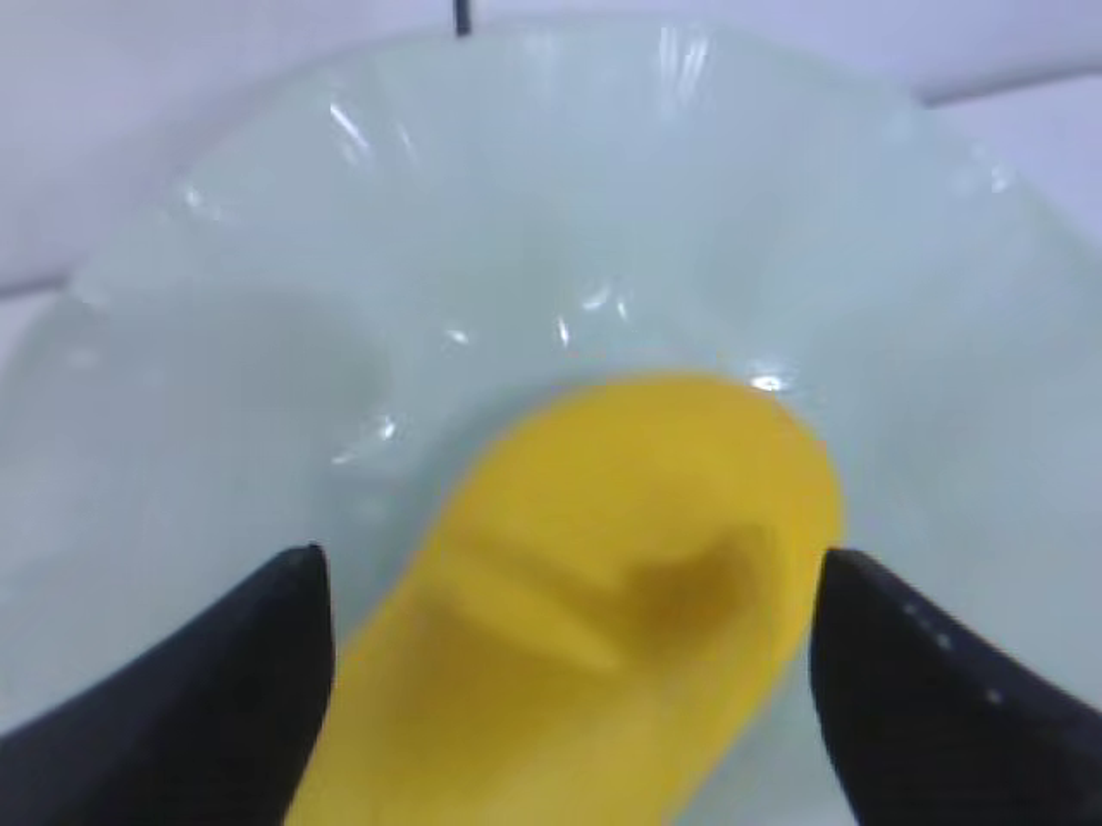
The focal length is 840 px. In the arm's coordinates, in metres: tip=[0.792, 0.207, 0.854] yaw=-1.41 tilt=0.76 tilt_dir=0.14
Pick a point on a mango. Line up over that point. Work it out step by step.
Mango: at (603, 585)
Spot straight below the gripper: (563, 617)
Gap right in the picture ≈ 0.006 m
Gap up in the picture ≈ 0.005 m
Picture right, in the arm's axes = (cos(yaw), sin(yaw)) = (cos(-1.41), sin(-1.41)) = (0.160, -0.987)
Picture up, in the arm's axes = (-sin(yaw), cos(yaw)) = (0.987, 0.160)
Move = gap right · picture right + gap up · picture up = 0.006 · (0.160, -0.987) + 0.005 · (0.987, 0.160) = (0.006, -0.005) m
New position = tip + move = (0.792, 0.207) + (0.006, -0.005) = (0.798, 0.202) m
Length of the move = √(0.006² + (-0.005)²) = 0.008 m
Already lined up (within 0.02 m)? 0.008 < 0.02, so yes
